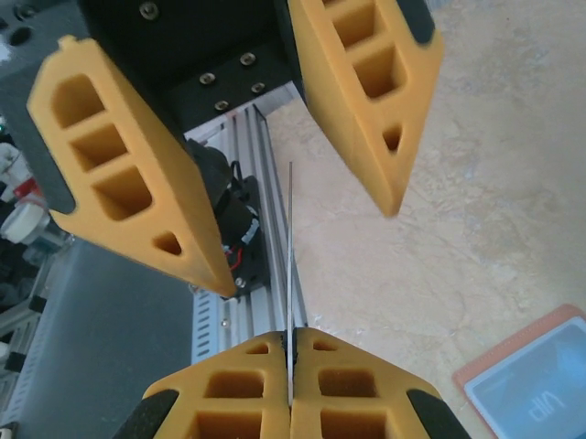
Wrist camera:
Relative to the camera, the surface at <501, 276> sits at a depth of 12.0 in.
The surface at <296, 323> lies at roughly 15.1 in from the camera.
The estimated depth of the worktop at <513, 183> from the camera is 13.6 in.
